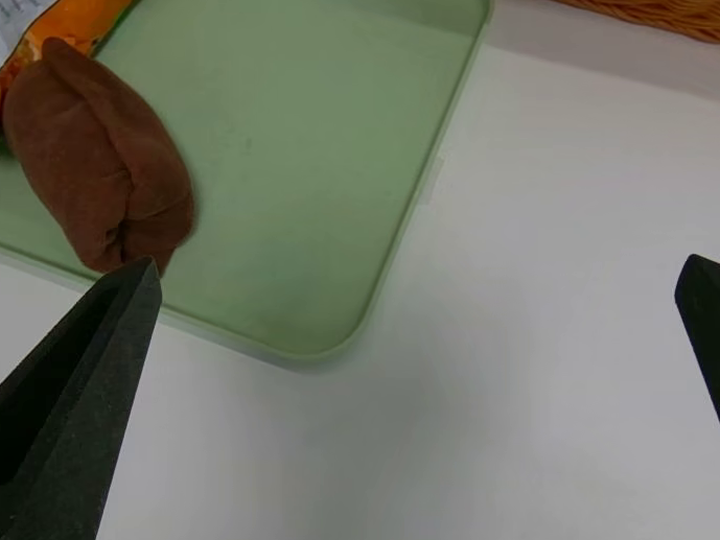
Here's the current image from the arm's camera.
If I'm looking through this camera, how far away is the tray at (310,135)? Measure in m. About 0.397 m from the camera.
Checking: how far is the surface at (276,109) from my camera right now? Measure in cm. I'd say 40.5 cm.
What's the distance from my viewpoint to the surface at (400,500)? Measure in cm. Close to 31.6 cm.
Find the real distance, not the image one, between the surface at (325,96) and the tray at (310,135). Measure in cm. Best guess: 2.7 cm.
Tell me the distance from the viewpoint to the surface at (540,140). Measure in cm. 38.4 cm, roughly.
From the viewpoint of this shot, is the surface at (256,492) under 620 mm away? yes
